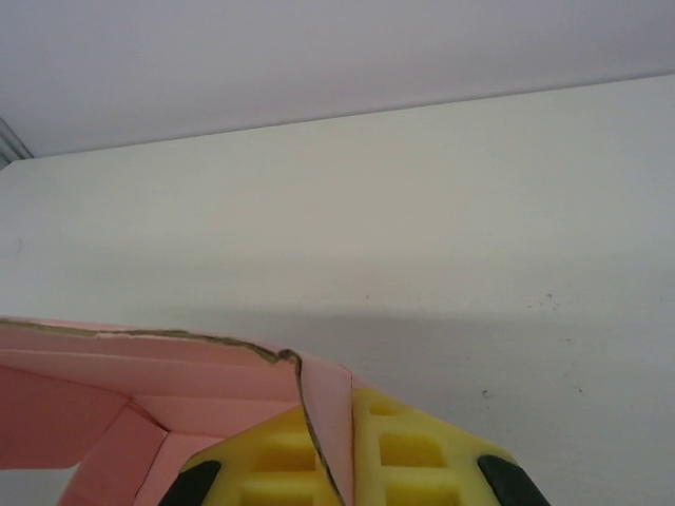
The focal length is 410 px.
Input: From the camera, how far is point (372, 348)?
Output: around 9.5 inches
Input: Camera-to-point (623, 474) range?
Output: around 6.6 inches
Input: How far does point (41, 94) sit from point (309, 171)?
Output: around 17.2 inches
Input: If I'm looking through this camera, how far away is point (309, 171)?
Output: around 15.7 inches
